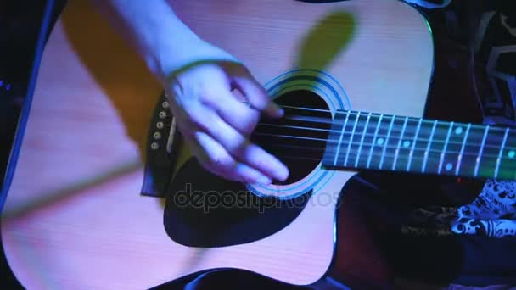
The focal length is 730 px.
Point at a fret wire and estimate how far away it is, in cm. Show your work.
Location: (362, 139)
Edges: (355, 166), (369, 113)
Apparent size = √((369 − 355)² + (166 − 113)²) = 55 px
Actual size ≈ 5.4 cm
Depth = focal length × actual size / apparent size = 730 × 5.4 / 55 = 71.7 cm
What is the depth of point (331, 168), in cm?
73.0
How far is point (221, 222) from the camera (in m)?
0.760
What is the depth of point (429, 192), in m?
0.742
